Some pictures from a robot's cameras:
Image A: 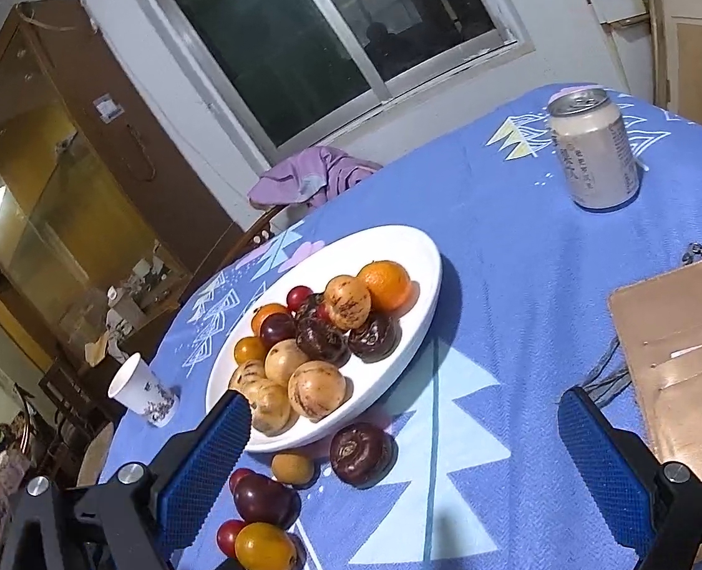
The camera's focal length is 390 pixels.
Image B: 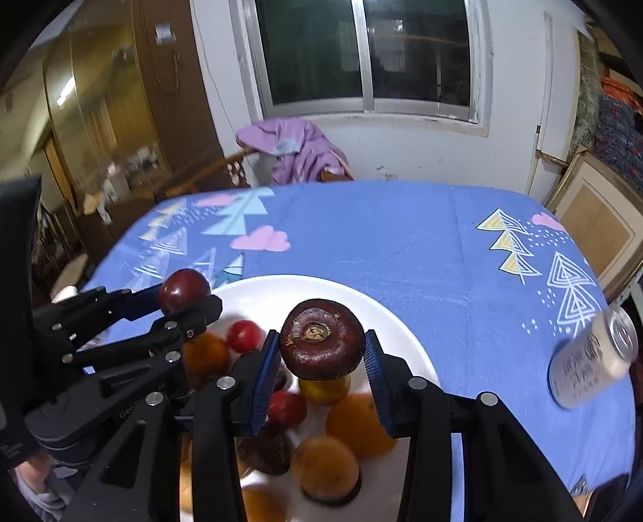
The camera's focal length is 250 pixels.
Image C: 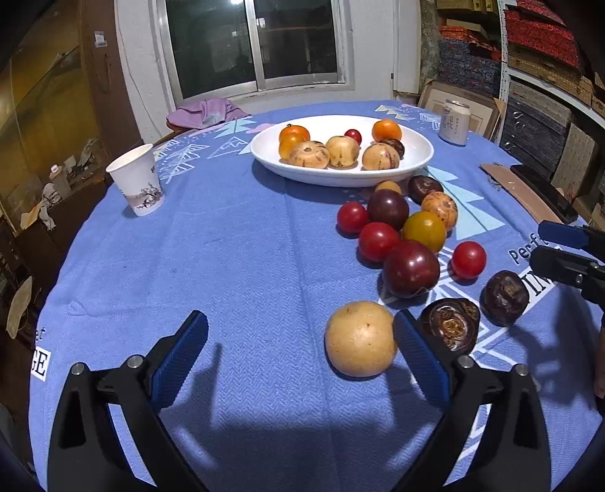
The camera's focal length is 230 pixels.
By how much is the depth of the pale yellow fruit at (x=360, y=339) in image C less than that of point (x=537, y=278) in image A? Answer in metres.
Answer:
0.150 m
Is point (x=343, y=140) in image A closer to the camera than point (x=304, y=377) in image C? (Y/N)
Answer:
N
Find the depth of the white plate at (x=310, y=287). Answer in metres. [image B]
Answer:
~0.222 m
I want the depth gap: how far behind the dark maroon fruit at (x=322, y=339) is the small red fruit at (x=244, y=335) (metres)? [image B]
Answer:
~0.083 m
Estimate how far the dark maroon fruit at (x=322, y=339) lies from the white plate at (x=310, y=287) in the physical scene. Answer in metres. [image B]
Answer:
~0.114 m
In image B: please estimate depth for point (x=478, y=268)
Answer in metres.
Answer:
~0.250 m
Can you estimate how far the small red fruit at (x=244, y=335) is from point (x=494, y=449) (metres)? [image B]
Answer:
~0.187 m
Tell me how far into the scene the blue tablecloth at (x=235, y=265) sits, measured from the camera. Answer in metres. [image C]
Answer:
~0.188 m
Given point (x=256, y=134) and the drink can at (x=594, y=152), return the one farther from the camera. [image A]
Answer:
point (x=256, y=134)
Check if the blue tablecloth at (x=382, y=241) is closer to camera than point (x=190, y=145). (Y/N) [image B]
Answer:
Y
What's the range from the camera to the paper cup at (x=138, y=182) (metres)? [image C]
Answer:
~0.237 m
